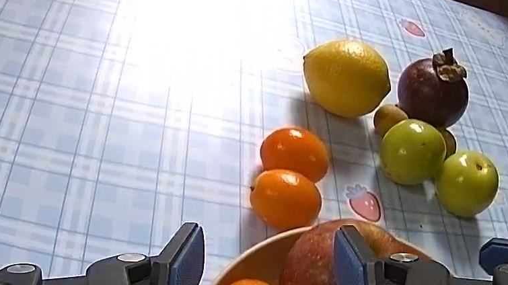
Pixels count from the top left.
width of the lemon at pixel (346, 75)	0.058 m
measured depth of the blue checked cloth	0.306 m
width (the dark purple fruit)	0.056 m
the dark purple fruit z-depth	0.371 m
